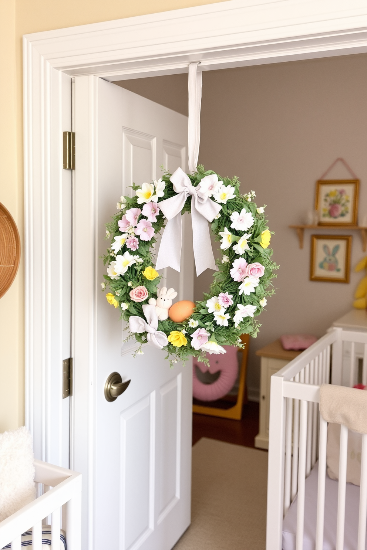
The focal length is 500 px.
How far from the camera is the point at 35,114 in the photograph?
1.50m

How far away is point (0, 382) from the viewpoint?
62.0 inches

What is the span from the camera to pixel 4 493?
131cm

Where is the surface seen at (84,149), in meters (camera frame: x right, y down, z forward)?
(-0.31, -0.39, 1.54)

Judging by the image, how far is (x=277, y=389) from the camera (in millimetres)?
1680

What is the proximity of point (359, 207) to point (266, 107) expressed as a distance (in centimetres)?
112

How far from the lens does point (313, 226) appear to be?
12.6 ft

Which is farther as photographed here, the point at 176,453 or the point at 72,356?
the point at 176,453

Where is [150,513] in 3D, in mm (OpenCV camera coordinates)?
(-134, 953, 1986)

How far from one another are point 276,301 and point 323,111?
1.54 m

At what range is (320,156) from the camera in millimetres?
3887

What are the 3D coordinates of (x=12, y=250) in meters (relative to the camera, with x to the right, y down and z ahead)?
(-0.49, -0.07, 1.43)

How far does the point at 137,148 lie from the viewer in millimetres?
1746

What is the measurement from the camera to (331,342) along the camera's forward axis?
2.42m

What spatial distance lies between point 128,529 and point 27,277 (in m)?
1.01

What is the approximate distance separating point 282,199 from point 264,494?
226cm

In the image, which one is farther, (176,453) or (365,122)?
(365,122)

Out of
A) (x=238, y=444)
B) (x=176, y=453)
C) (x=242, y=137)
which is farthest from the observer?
(x=242, y=137)

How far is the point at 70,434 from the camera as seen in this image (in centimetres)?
164

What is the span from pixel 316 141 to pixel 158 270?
97.2 inches

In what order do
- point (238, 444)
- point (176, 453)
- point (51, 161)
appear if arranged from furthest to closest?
point (238, 444) → point (176, 453) → point (51, 161)

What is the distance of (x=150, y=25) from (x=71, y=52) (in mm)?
253
